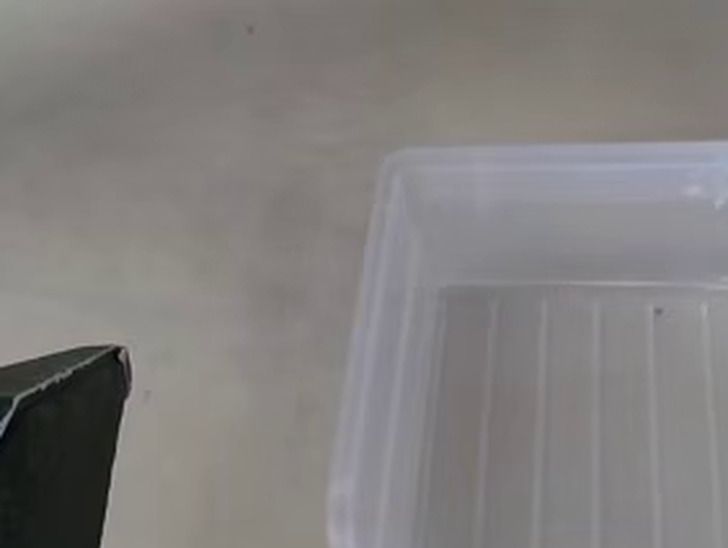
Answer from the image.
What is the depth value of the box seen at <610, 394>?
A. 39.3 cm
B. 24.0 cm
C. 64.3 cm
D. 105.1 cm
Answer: B
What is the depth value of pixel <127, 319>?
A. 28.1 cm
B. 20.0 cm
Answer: A
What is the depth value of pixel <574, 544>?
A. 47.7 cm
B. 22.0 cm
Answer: B
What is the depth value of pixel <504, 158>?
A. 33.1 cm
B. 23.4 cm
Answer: B
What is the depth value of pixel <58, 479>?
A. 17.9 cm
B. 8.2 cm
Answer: B
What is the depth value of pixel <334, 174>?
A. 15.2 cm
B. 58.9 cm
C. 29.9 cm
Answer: C
